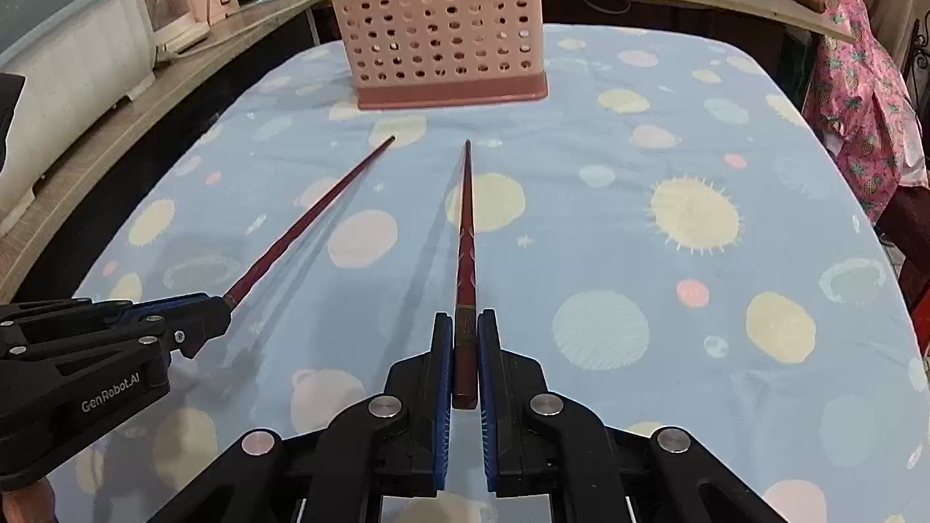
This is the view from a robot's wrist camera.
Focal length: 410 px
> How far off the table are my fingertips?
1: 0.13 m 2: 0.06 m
2: 0.06 m
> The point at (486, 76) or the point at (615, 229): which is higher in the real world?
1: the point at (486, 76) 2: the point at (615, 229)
1: the point at (486, 76)
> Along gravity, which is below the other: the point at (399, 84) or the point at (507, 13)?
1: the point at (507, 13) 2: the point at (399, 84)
2: the point at (399, 84)
